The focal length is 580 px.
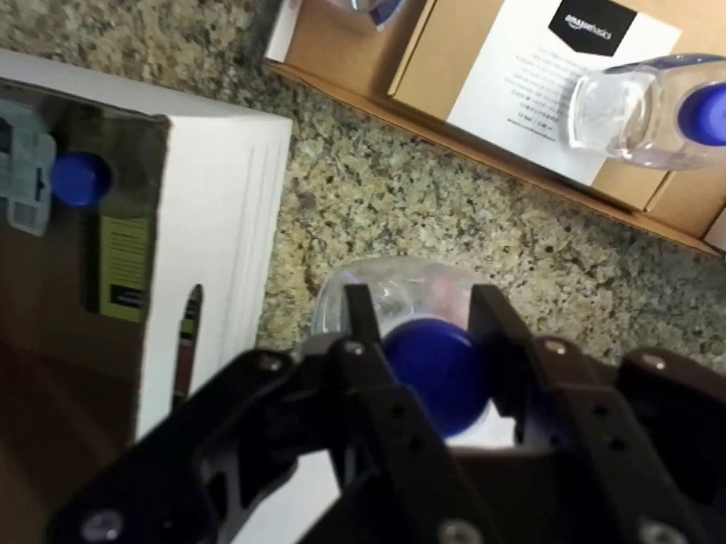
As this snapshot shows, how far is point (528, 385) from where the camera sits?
0.127 m

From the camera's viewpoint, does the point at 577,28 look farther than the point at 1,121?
No

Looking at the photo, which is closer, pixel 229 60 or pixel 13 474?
pixel 13 474

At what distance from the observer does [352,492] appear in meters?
0.088

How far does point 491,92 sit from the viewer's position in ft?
1.530

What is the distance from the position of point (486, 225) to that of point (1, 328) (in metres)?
0.521

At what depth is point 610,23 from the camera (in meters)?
0.446

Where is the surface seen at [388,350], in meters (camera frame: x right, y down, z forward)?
(0.006, 0.020, 0.148)

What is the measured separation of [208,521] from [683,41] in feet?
1.618

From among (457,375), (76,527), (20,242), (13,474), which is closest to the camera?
(76,527)

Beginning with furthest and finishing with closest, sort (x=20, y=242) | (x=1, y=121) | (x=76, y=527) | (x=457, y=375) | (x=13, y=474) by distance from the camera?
(x=20, y=242) → (x=1, y=121) → (x=13, y=474) → (x=457, y=375) → (x=76, y=527)

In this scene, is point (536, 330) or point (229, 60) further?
point (536, 330)

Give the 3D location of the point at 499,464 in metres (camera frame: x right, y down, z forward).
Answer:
(0.022, 0.031, 0.096)

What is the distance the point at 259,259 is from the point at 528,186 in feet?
0.805

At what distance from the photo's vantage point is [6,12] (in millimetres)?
510

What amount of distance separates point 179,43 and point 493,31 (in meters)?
0.270

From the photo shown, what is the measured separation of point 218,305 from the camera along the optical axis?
41.4 centimetres

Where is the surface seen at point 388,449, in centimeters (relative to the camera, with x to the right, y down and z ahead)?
(0.4, 2.7, 8.8)

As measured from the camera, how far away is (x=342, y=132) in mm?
514

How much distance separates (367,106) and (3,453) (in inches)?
16.60

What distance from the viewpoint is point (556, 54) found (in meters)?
0.455

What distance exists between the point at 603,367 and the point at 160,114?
0.224 metres

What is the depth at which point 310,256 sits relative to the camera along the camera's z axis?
55.1cm
